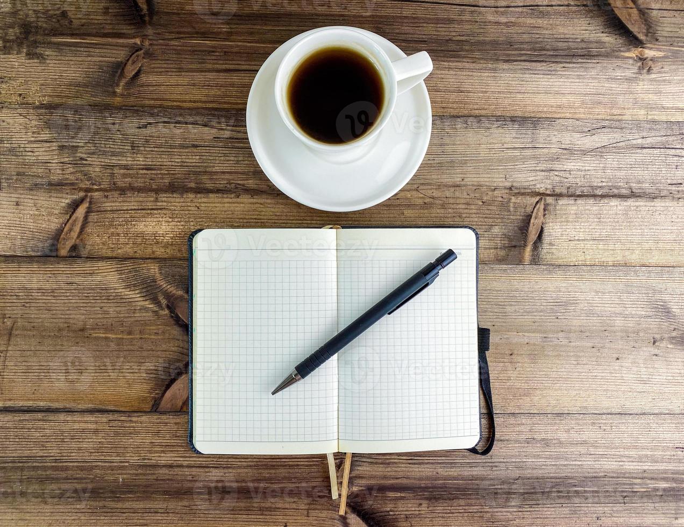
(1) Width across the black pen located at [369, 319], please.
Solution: roughly 0.9 cm
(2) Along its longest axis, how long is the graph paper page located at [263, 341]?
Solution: roughly 14.3 cm
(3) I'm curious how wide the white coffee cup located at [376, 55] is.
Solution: roughly 7.2 cm
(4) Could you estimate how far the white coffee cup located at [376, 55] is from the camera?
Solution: roughly 31.1 cm
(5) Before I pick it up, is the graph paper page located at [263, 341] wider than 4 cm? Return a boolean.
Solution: true
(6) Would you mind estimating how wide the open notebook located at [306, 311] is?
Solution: roughly 18.5 cm
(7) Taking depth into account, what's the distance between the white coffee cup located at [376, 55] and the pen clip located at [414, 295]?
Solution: roughly 14.7 cm
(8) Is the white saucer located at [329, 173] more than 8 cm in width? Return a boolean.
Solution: true
